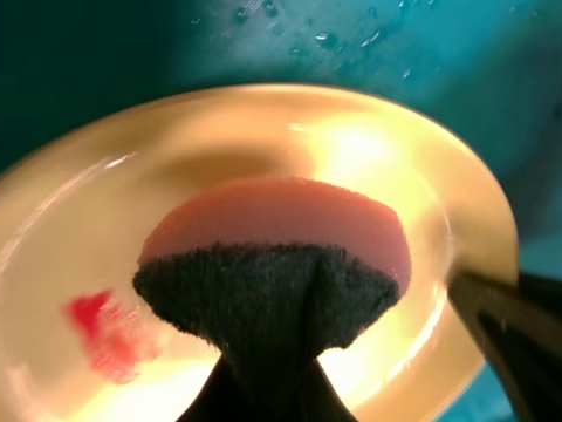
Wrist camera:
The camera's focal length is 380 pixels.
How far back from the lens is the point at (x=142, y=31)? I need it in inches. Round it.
The camera is 3 inches from the point at (x=142, y=31).
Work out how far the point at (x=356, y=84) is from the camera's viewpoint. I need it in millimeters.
The camera is 103 millimeters from the point at (x=356, y=84).
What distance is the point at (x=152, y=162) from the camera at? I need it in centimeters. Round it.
Around 10 centimeters.
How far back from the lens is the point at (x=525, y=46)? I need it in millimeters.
109 millimeters from the camera.
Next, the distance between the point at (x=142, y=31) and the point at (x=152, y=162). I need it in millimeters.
roughly 33 millimeters
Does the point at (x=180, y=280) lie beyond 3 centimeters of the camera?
Yes.
